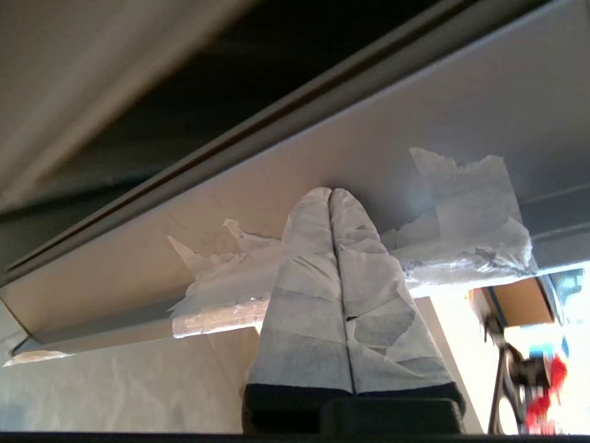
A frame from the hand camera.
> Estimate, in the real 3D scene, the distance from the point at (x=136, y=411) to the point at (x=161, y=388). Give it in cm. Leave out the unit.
9.7
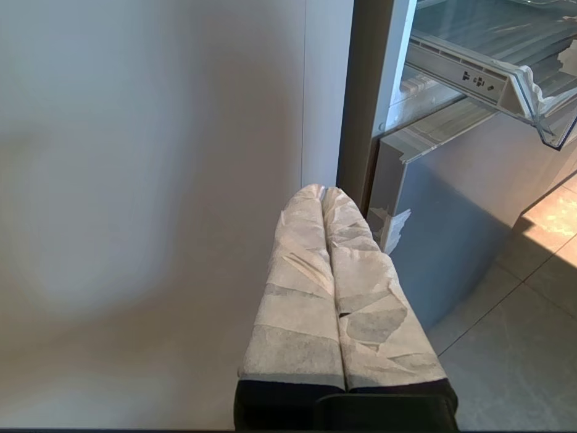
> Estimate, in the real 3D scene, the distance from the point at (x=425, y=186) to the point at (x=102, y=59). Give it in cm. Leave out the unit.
44.8
